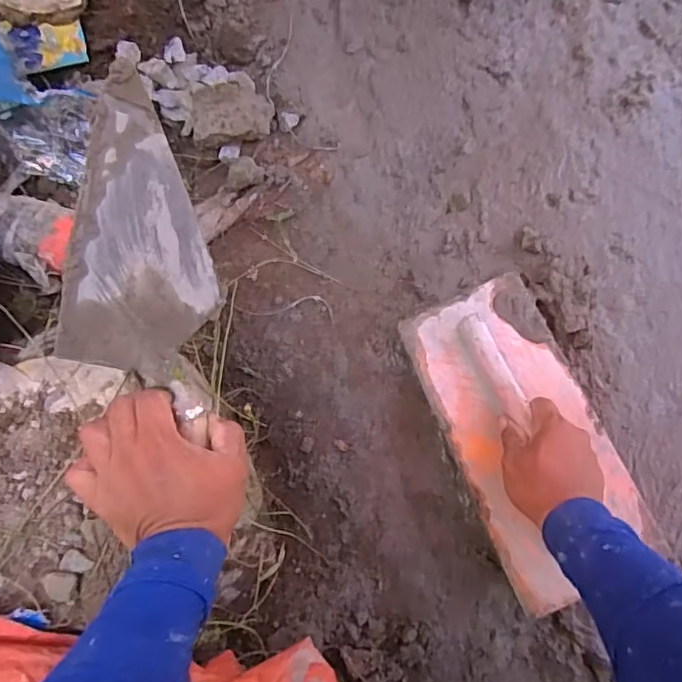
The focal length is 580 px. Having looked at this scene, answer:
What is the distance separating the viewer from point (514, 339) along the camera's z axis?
2.100ft

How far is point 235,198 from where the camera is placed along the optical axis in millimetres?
710

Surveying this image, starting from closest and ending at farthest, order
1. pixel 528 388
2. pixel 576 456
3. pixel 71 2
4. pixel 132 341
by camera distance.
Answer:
pixel 132 341 < pixel 576 456 < pixel 528 388 < pixel 71 2

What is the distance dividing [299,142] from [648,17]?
0.463m

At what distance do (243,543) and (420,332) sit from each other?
289 millimetres

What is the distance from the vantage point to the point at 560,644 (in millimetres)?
639

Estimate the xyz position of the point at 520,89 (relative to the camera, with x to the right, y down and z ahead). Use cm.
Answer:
(21.7, -30.4, 69.5)

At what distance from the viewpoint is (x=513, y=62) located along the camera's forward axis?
0.703 metres

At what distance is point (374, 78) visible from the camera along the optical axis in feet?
2.388

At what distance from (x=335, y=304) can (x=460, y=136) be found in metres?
0.256

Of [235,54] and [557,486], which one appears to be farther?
[235,54]

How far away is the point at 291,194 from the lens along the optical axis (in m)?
0.717

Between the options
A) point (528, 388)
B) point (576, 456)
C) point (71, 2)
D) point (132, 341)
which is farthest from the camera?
point (71, 2)

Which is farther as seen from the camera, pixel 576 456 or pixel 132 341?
pixel 576 456

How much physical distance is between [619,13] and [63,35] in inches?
27.37

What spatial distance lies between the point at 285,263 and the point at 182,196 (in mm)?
258

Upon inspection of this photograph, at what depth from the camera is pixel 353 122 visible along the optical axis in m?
0.725

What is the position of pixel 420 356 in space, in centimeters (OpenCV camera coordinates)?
(8.8, 1.7, 64.0)

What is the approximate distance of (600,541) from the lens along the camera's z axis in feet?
1.488

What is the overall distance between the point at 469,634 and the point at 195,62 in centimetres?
76.6

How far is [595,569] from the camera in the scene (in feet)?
1.454

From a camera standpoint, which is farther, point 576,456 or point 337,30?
point 337,30

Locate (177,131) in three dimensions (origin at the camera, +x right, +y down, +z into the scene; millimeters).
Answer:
(-208, -267, 729)
